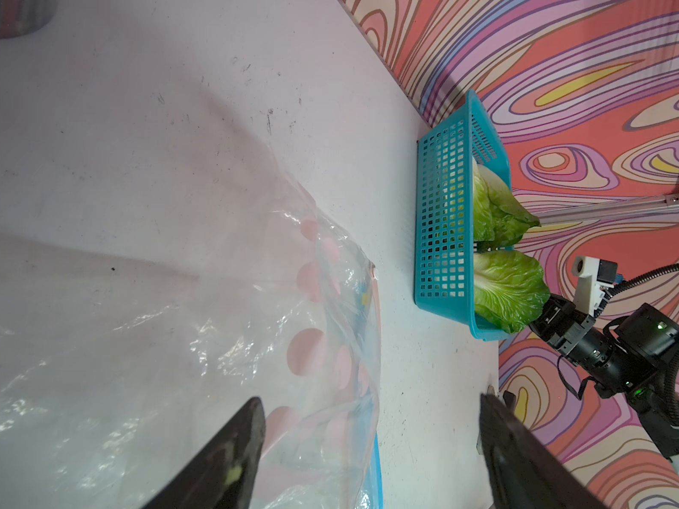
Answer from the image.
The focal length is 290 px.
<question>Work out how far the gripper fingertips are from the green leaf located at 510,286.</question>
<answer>41.9 cm.</answer>
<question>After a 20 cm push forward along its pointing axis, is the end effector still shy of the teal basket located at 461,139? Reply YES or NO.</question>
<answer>YES.</answer>
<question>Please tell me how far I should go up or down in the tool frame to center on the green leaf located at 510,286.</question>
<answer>Down by 16.3 cm.</answer>
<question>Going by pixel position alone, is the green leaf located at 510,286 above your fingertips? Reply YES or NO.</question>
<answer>YES.</answer>
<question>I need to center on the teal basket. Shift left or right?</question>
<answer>Right.</answer>
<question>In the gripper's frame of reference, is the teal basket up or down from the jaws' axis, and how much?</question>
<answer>Up by 3.4 cm.</answer>
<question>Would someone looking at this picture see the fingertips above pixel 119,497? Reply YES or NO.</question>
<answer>YES.</answer>
